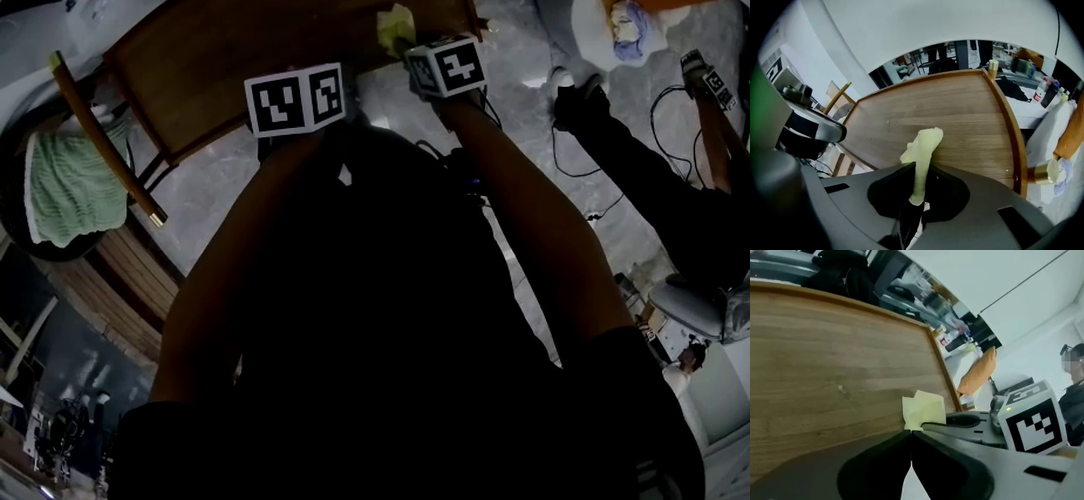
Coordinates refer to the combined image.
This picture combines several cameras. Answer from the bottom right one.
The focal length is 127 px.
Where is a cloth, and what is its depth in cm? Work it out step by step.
Location: (925, 410)
Endpoints: (902, 411), (944, 409)
Apparent size = √((944 - 902)² + (411 - 409)²) = 42 px
True size ≈ 7.3 cm
Depth = focal length × true size / apparent size = 127 × 7.3 / 42 = 22.1 cm
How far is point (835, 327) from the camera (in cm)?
18.8
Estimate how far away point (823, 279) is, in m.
0.404
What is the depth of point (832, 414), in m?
0.142
